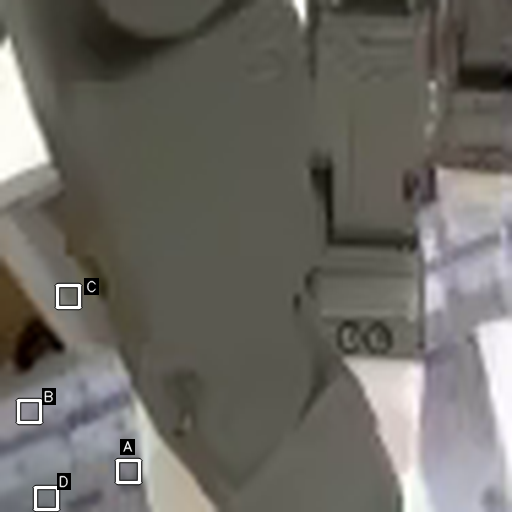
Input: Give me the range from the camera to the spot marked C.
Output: roughly 74.4 cm
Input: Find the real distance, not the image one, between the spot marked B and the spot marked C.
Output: roughly 38.3 cm
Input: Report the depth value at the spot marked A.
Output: roughly 33.5 cm
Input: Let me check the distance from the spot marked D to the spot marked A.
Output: roughly 4.0 cm
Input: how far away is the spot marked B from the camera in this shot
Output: roughly 36.9 cm
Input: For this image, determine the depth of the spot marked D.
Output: roughly 34.7 cm
